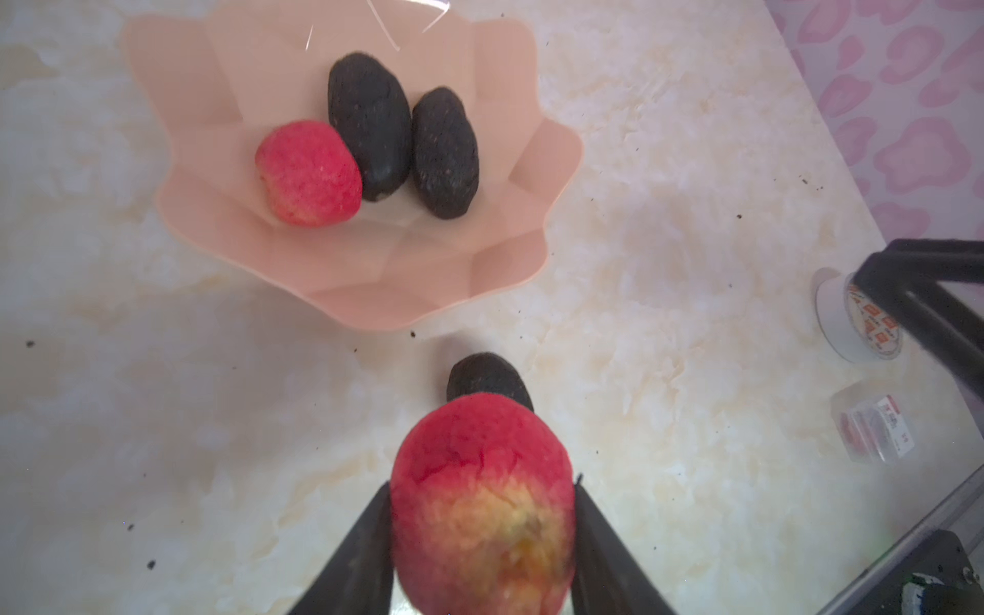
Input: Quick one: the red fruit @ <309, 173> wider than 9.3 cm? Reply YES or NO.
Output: NO
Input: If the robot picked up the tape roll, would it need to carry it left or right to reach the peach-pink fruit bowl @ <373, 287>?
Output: left
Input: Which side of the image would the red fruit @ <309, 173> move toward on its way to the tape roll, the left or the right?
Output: right
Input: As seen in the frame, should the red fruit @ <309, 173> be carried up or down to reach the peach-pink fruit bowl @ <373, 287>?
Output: down
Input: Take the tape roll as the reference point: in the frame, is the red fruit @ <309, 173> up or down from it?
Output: up
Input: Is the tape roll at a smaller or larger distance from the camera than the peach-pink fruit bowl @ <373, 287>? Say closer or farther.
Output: farther
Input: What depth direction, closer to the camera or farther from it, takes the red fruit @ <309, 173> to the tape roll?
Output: farther
